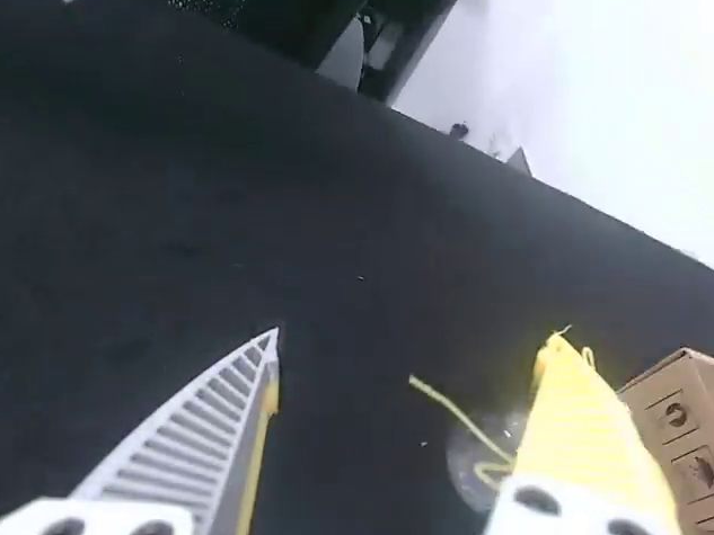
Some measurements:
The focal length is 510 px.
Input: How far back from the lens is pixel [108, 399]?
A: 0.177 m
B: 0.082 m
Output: A
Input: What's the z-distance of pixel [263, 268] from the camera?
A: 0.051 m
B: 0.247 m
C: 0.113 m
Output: B
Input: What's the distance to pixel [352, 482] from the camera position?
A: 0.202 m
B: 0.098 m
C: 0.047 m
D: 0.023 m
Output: A
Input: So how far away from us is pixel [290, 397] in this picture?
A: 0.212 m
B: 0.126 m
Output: A
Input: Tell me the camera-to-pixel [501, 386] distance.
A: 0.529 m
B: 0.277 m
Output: B
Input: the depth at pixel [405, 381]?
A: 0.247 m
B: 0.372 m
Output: A
